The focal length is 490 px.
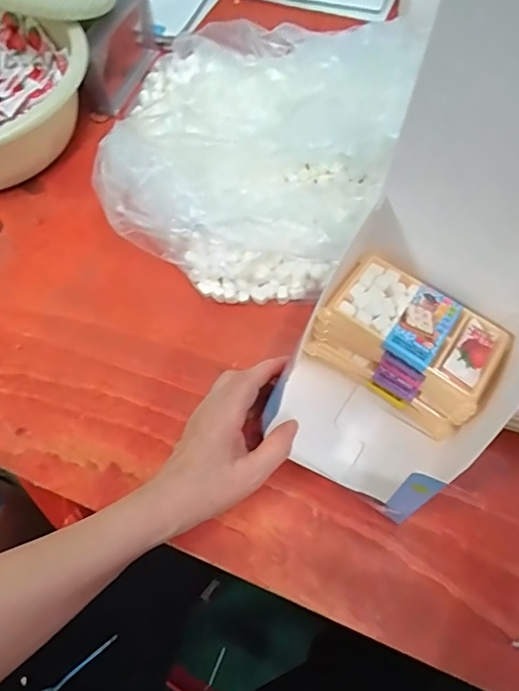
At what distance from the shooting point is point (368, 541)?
0.389m

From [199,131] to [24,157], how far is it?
0.199 meters

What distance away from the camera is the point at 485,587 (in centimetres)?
37.3

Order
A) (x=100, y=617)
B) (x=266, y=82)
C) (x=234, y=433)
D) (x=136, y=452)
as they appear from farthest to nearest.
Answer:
(x=100, y=617)
(x=266, y=82)
(x=136, y=452)
(x=234, y=433)

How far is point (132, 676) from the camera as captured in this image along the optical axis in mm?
534

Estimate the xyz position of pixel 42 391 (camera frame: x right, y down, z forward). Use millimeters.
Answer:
(-203, 43, 456)

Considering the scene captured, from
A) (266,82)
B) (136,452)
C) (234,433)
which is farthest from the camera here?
(266,82)

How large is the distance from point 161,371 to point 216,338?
0.062 meters

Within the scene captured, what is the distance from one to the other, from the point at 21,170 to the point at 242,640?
87.2 centimetres

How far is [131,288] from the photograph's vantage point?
19.83 inches

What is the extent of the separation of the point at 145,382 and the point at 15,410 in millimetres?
121

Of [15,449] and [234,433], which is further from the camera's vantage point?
[15,449]

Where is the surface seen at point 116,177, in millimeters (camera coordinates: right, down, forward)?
(-131, -154, 448)

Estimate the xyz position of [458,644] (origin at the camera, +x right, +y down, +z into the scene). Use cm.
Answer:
(14.5, 21.9, 35.6)

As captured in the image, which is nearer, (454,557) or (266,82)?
(454,557)

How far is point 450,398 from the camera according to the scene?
37.1 centimetres

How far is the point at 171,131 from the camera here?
46.6 cm

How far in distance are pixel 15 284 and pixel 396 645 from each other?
47.9 cm

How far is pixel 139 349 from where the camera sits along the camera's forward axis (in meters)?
0.469

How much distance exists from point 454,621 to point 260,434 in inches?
7.83

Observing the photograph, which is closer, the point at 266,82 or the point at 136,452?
the point at 136,452

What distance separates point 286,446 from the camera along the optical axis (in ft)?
1.238

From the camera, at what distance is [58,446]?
0.433 meters
